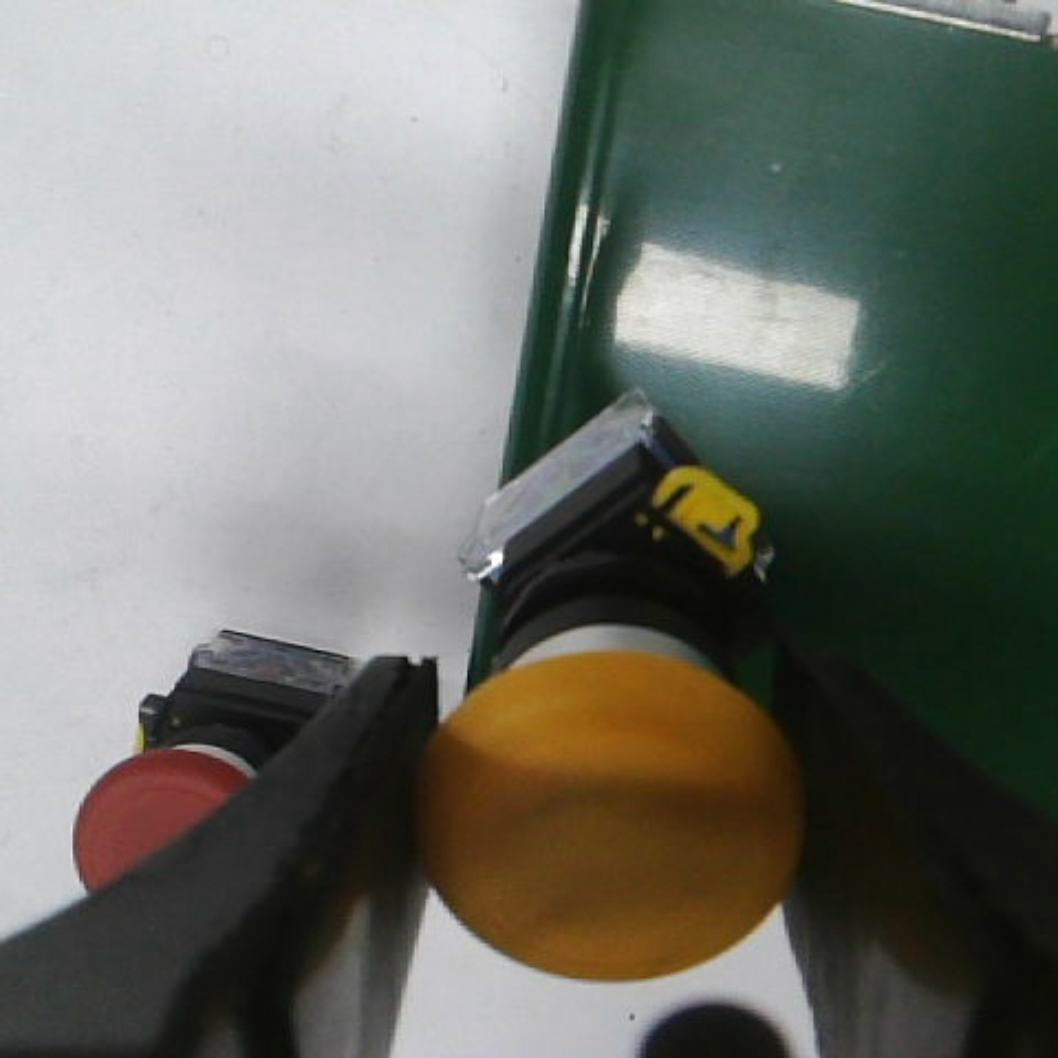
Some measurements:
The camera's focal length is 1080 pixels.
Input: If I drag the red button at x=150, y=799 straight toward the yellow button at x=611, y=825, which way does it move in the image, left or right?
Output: right
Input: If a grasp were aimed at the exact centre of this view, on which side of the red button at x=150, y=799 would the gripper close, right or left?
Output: right
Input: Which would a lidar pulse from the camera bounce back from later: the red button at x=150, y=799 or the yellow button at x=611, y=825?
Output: the red button
